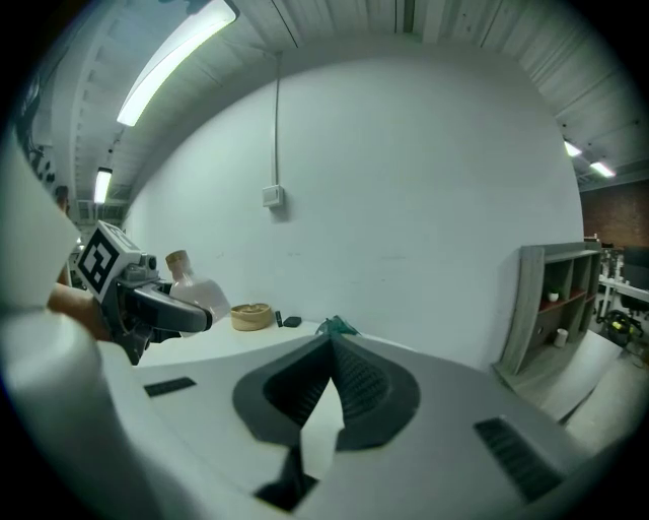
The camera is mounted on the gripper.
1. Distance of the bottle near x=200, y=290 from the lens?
14 centimetres or so.
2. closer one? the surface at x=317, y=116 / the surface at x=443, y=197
Closer: the surface at x=443, y=197
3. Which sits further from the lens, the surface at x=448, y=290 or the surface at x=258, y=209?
My answer is the surface at x=258, y=209.
